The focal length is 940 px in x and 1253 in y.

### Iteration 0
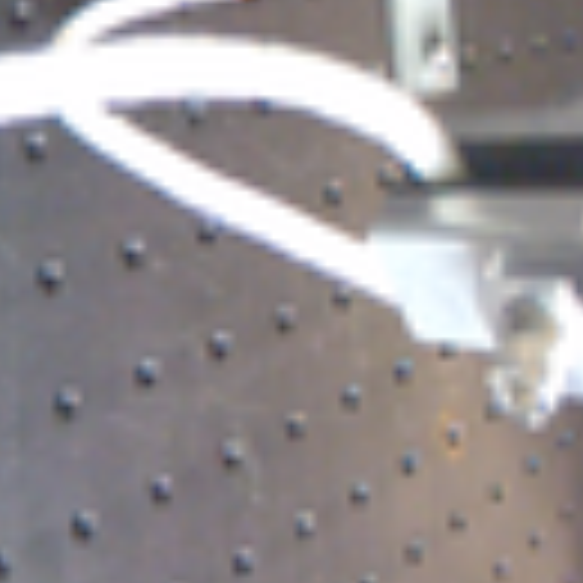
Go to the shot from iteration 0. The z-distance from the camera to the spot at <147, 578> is 24.9 centimetres.

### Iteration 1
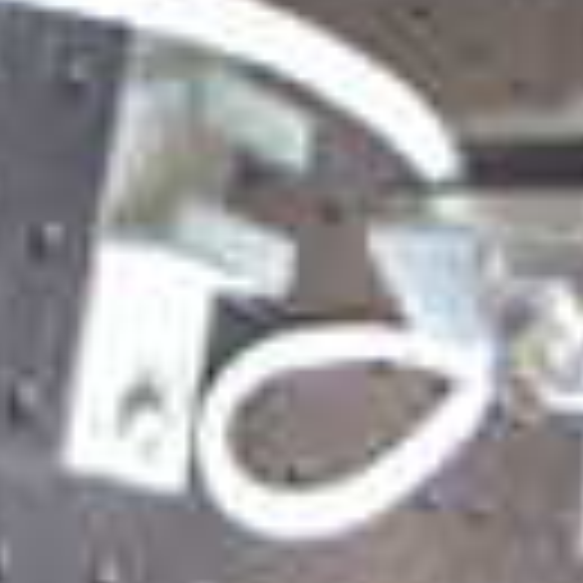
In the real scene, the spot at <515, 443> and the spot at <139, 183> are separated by 14.8 centimetres, point to point.
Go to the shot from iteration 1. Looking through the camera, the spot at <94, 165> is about 18.5 centimetres away.
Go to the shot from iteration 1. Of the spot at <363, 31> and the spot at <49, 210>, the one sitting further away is the spot at <363, 31>.

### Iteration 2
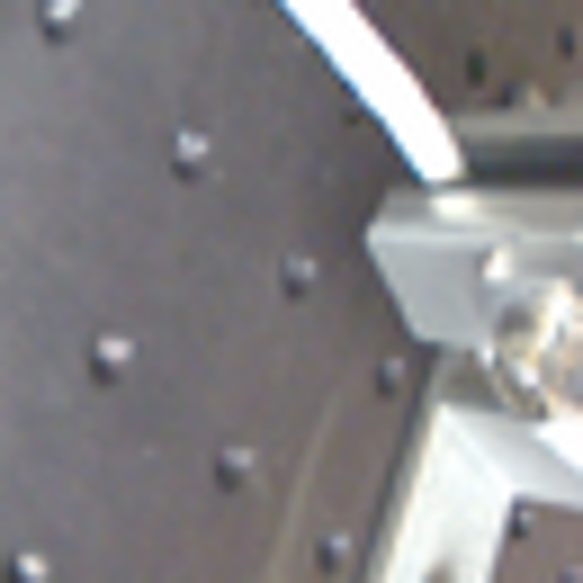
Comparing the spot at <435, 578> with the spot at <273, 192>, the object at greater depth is the spot at <435, 578>.
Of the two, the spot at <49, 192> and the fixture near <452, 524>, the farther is the fixture near <452, 524>.
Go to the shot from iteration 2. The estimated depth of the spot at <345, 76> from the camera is 15.0 centimetres.
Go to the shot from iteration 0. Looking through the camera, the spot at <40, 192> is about 22.4 centimetres away.
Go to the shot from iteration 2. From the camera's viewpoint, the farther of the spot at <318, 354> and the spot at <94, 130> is the spot at <318, 354>.
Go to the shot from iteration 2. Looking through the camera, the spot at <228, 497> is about 13.6 centimetres away.
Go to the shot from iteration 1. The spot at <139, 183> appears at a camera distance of 18.8 centimetres.
